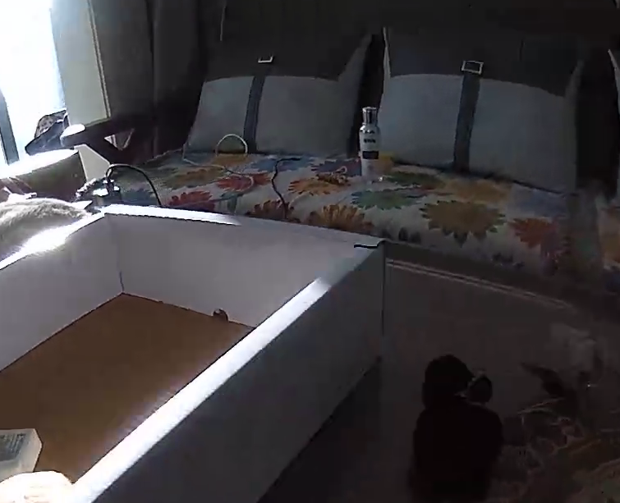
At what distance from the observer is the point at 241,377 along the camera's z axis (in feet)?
0.759

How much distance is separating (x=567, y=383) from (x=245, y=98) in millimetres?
1344

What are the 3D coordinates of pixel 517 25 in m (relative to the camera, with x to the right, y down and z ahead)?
(0.579, -0.670, 1.244)

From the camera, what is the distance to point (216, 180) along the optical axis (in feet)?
4.117

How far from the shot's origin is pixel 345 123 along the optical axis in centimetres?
146.2

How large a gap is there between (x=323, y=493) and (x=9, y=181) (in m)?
1.316

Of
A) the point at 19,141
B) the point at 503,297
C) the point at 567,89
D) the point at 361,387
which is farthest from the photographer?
the point at 19,141

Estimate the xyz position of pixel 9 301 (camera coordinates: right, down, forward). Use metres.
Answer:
(-0.277, 0.033, 0.411)

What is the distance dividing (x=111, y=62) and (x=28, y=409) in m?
1.572

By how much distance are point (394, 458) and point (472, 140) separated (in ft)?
3.459

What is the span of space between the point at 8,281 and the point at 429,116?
1099 millimetres

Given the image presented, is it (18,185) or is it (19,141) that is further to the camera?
(19,141)

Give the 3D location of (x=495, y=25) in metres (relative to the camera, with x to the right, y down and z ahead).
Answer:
(0.524, -0.671, 1.275)

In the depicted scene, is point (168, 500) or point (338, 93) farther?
point (338, 93)

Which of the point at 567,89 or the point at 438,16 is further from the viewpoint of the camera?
the point at 438,16

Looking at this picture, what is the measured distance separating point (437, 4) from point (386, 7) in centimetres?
15.7

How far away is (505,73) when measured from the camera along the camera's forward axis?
1176mm

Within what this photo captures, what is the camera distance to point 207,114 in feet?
5.256

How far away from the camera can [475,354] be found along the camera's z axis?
16.13 inches

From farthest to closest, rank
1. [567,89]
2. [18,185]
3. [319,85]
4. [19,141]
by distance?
[19,141], [319,85], [18,185], [567,89]

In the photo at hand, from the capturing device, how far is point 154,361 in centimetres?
41.0

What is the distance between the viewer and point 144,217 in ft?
1.598

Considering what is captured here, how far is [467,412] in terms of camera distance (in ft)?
0.935
